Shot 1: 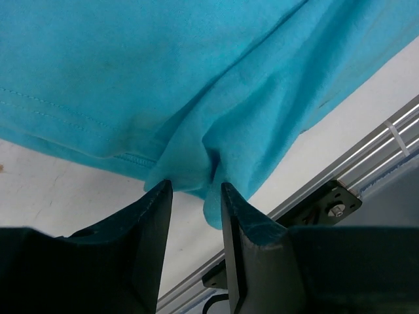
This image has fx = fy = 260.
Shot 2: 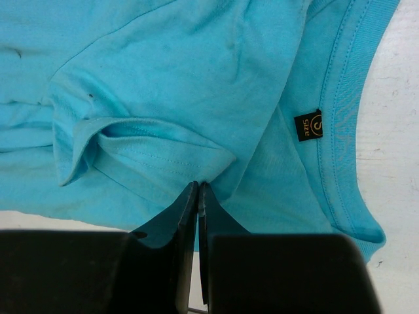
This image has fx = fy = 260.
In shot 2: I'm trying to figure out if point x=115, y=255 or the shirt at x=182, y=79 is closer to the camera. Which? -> point x=115, y=255
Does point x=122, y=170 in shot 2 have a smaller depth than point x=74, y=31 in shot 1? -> no
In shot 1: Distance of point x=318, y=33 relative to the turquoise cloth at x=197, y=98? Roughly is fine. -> 69 millimeters
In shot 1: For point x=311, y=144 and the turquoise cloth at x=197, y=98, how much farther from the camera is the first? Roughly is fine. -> 55 millimeters
